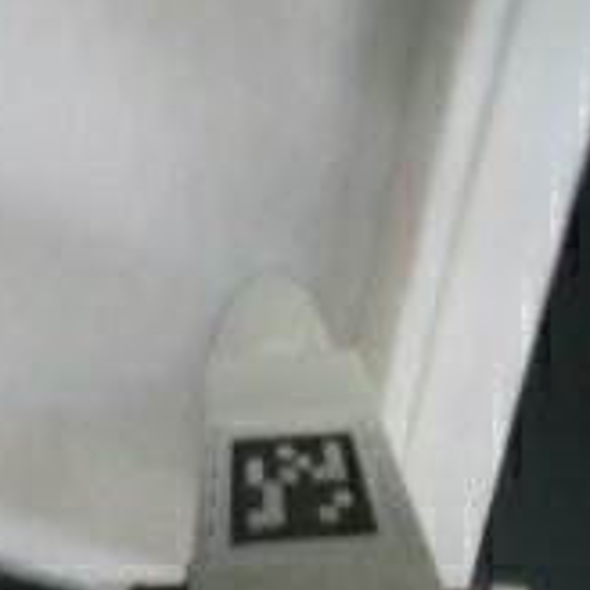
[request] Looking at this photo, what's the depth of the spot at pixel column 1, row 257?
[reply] 13.5 centimetres
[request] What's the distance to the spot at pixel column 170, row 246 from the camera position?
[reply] 14.0 centimetres
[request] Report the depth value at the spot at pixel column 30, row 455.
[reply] 13.7 centimetres
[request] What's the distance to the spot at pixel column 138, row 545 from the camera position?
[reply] 13.1 centimetres
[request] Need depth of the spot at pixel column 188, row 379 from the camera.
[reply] 14.7 centimetres
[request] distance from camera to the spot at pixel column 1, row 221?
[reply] 13.4 centimetres
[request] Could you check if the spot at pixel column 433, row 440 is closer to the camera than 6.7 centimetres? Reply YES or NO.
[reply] NO
